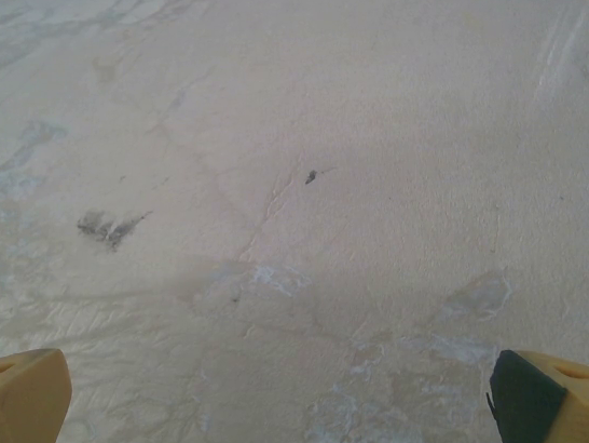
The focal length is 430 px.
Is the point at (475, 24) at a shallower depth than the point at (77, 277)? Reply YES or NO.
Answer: NO.
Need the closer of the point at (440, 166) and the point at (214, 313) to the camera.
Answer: The point at (214, 313).
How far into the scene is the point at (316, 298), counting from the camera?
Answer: 6.5 in.
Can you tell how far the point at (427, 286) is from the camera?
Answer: 6.5 in.
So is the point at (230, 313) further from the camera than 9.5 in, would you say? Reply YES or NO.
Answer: NO.
